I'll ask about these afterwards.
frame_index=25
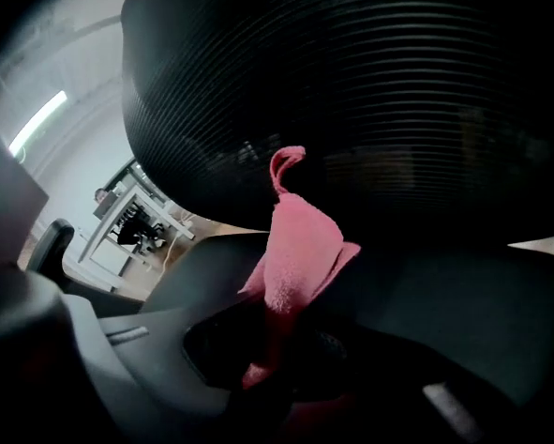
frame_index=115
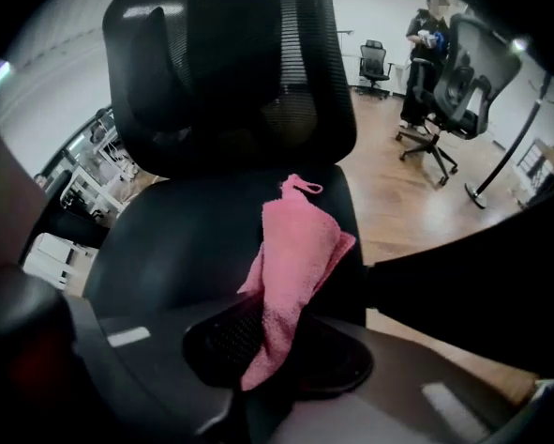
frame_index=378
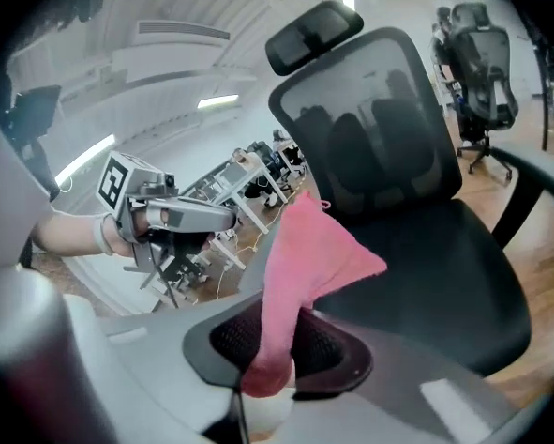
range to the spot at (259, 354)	8.2 centimetres
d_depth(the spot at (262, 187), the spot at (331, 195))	188.1 centimetres
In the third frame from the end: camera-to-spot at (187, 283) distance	15.7 centimetres
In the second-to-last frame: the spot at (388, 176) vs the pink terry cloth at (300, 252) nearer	the pink terry cloth at (300, 252)
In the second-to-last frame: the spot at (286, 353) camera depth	8.0 centimetres
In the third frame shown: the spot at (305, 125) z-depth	36.3 centimetres
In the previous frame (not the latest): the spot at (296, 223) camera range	10.2 centimetres
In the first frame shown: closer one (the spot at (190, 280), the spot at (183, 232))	the spot at (190, 280)
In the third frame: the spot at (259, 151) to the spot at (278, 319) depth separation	245.2 centimetres
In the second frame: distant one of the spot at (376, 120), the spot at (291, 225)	the spot at (376, 120)
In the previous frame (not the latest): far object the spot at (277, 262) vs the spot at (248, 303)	the spot at (277, 262)
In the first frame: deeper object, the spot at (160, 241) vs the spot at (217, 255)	the spot at (160, 241)
